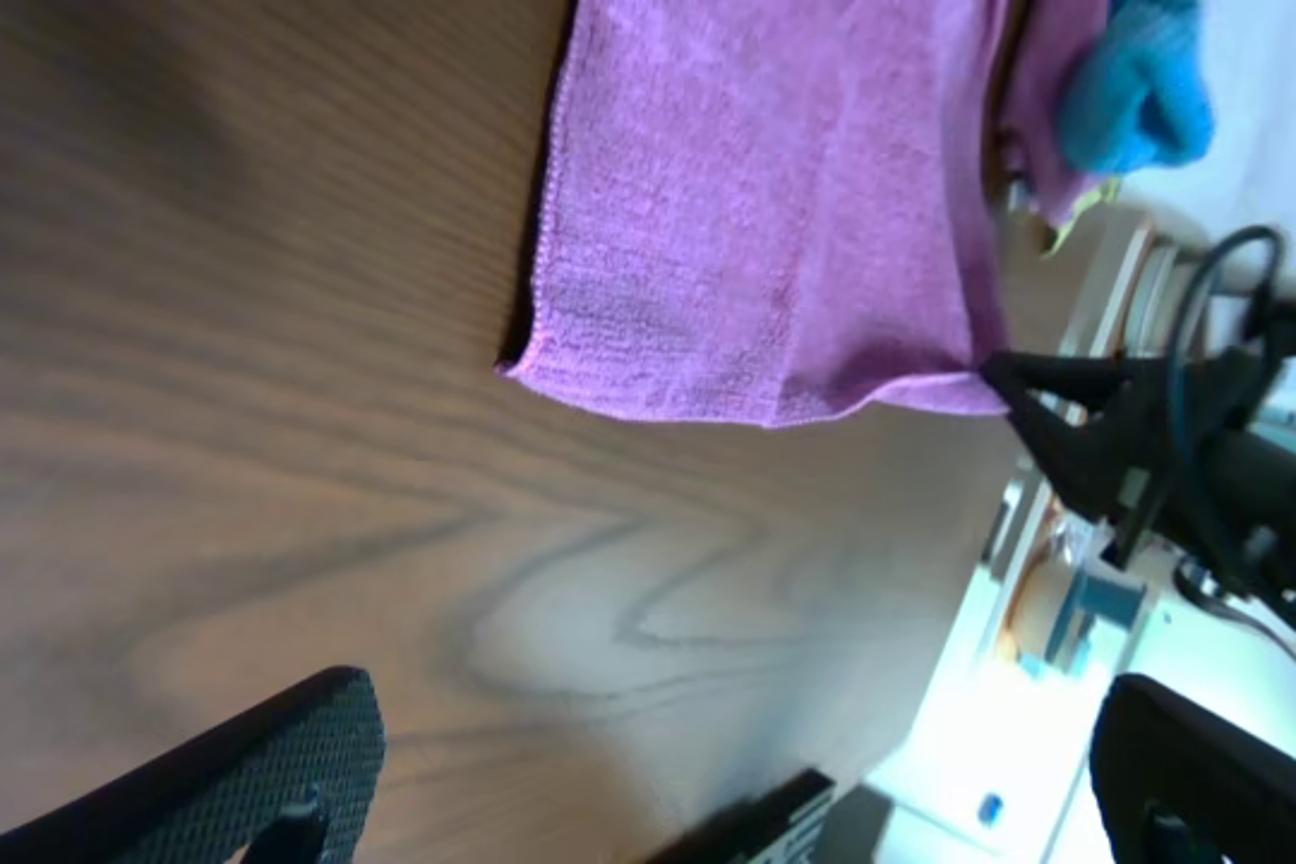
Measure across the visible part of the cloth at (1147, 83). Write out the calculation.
Actual size ≈ 7.6 cm
Opposite edges: (1067, 94), (1200, 76)
Apparent size = √((1200 − 1067)² + (94 − 76)²) = 134 px
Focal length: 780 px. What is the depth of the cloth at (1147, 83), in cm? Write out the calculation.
Depth = focal length × actual size ÷ apparent size = 780 × 7.6 ÷ 134 = 44.2 cm
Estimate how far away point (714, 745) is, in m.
0.44
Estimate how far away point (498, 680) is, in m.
0.26
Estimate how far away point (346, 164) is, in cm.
16.5
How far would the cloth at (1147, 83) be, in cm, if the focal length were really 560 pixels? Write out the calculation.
Depth = focal length × actual size ÷ apparent size = 560 × 7.6 ÷ 134 = 31.8 cm
